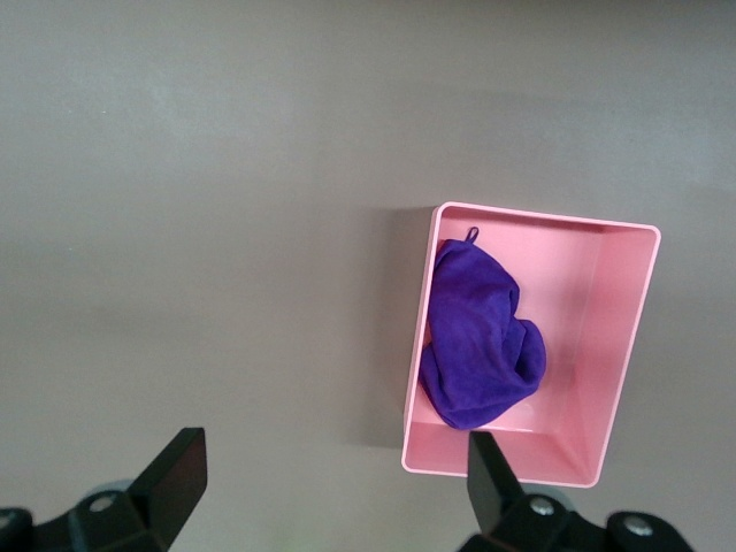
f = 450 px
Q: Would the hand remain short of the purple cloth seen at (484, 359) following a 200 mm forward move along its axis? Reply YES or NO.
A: YES.
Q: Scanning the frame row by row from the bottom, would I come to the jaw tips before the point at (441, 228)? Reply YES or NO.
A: YES.
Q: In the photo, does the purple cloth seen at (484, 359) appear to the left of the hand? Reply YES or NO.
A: NO.
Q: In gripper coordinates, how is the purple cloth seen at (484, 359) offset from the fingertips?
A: 160 mm to the right, 91 mm down and 394 mm forward.
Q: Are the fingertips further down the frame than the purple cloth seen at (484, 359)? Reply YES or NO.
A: YES.
